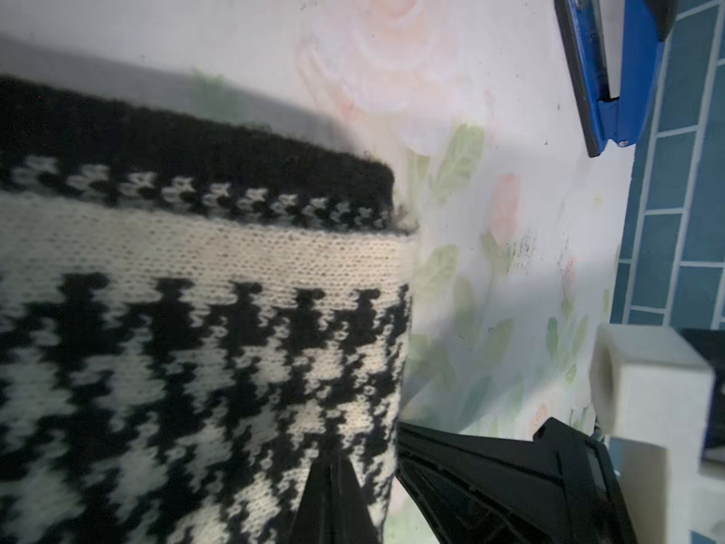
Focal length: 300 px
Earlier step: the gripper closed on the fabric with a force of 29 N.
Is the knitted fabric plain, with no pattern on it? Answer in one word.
No
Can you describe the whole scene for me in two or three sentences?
A black and cream knitted fabric with a houndstooth pattern lies on a pale surface decorated with faded pink flowers and green leaves. Black gripper parts and a white piece reach in from the bottom and lower right, close to the fabric's edge. A blue object sits near the top right, next to a blue area with white lines like tiles.
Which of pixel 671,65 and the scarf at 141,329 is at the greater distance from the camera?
pixel 671,65
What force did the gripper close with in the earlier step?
The gripper closed with a force of 29 N.
